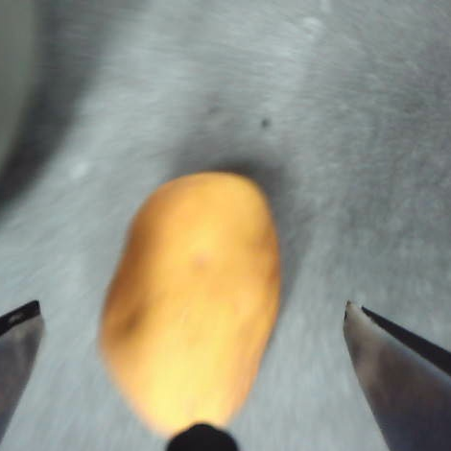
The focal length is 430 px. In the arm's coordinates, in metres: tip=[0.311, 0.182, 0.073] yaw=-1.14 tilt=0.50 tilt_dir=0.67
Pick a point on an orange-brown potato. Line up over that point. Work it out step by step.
Orange-brown potato: pixel (193, 293)
Where the gripper would land: (195, 312)
Offset right in the image ≈ -0.001 m
Offset up in the image ≈ 0.006 m
Image right, in the arm's axes = (cos(yaw), sin(yaw)) = (cos(-1.14), sin(-1.14)) = (0.418, -0.909)
Image up, in the arm's axes = (-sin(yaw), cos(yaw)) = (0.909, 0.418)
Move = offset right * image right + offset up * image up = -0.001 * (0.418, -0.909) + 0.006 * (0.909, 0.418) = (0.005, 0.003) m
Goal = tip + move = (0.311, 0.182) + (0.005, 0.003) = (0.316, 0.185) m
Length of the move = sqrt(0.005^2 + 0.003^2) = 0.006 m
Lined up before the move (within 0.02 m)? 0.006 < 0.02, so yes
